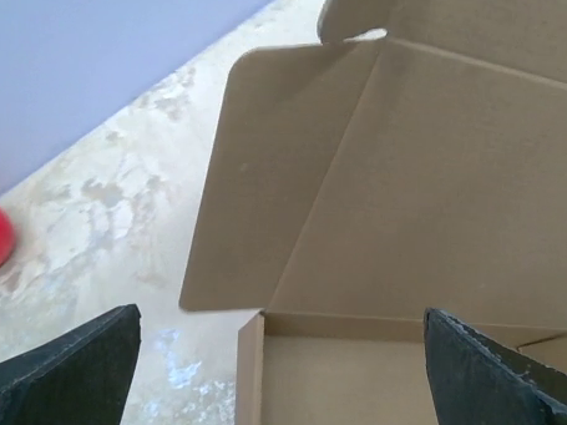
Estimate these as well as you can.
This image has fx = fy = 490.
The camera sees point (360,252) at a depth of 25.9 centimeters.
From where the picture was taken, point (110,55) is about 51.3 centimeters away.
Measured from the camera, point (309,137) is 20.2 centimeters away.
